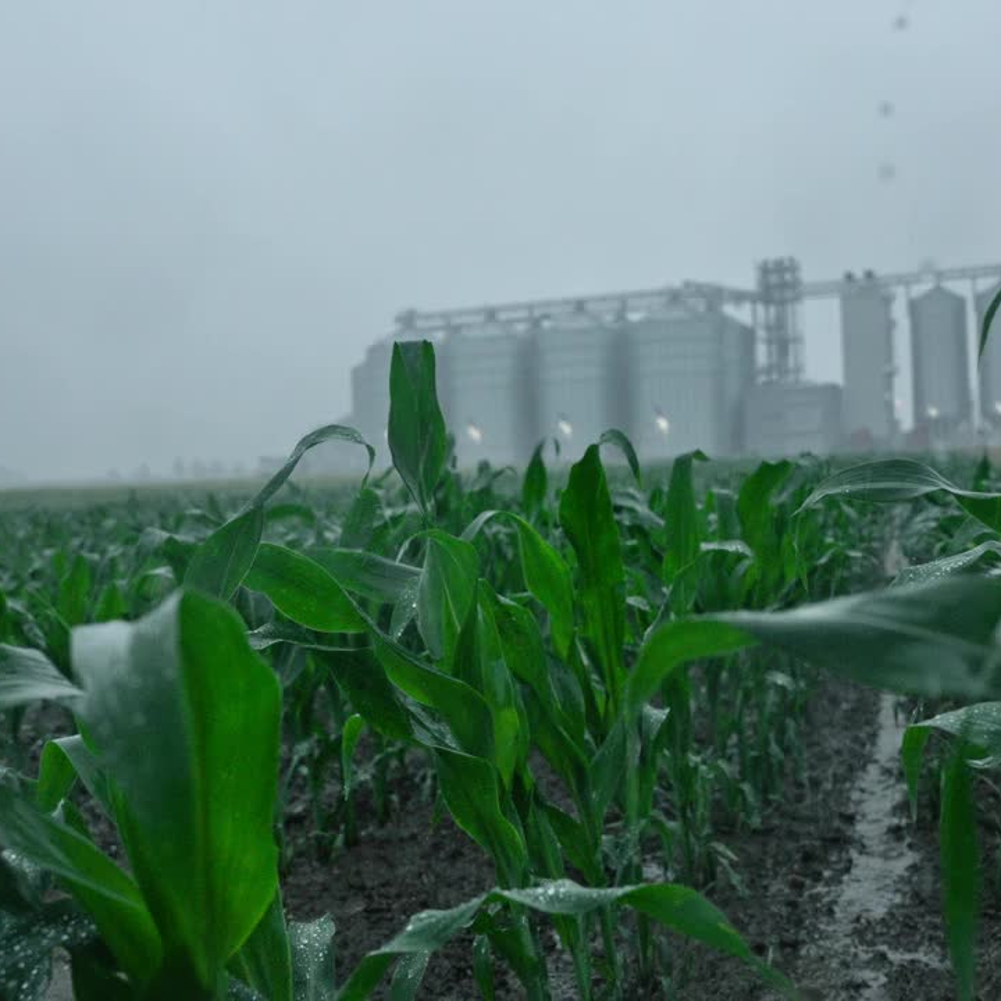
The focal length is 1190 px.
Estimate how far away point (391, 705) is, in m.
1.26
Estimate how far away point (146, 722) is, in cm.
80.0
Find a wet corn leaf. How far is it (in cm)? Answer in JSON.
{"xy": [572, 905], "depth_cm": 98.8}
